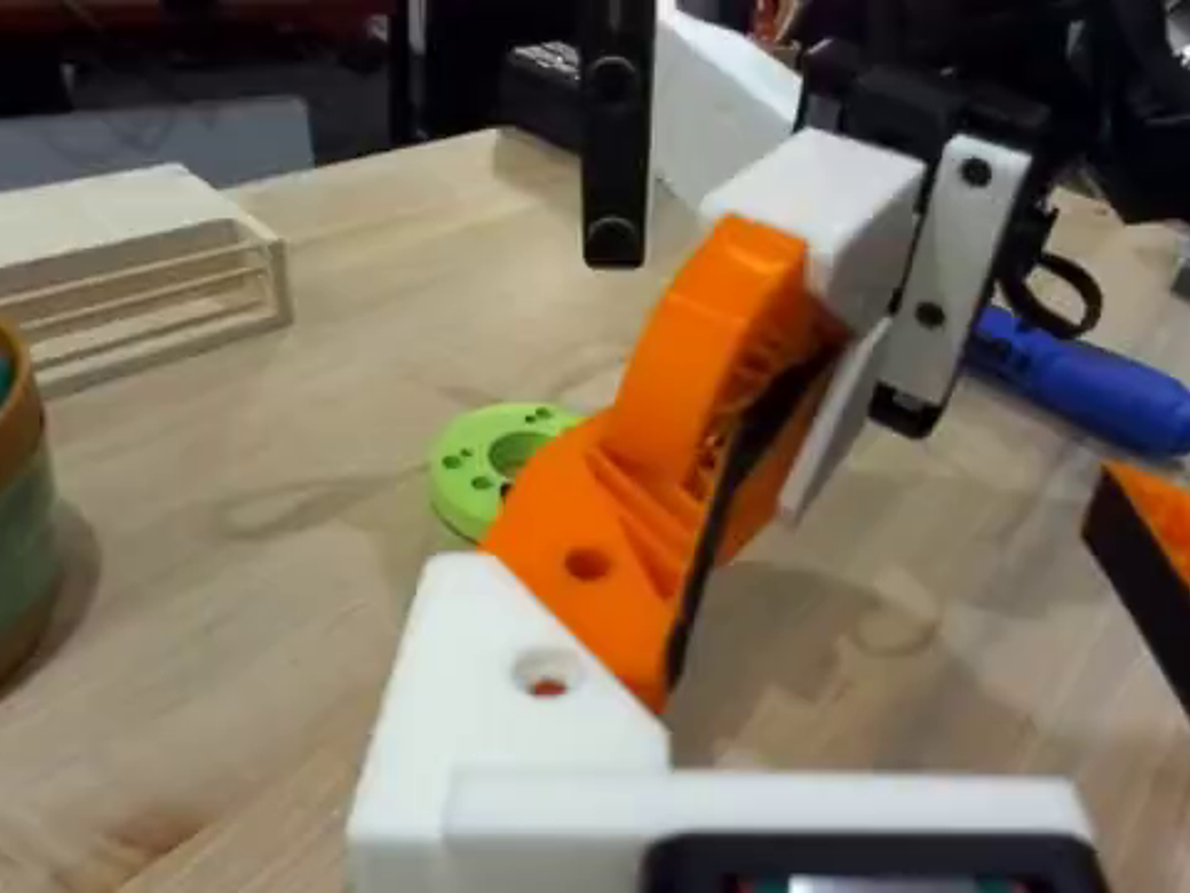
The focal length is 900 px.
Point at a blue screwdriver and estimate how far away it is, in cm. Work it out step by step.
Pixel: (1106, 393)
Endpoints: (1091, 433), (1125, 358)
Size in pixels = sqrt((1125 - 1091)**2 + (433 - 358)**2) = 82 px
Real size ~ 4.7 cm
Distance from the camera = focal length * real size / size in pixels = 900 * 4.7 / 82 = 51.6 cm
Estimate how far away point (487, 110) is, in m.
2.63
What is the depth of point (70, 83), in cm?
135.4
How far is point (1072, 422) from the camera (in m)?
0.55
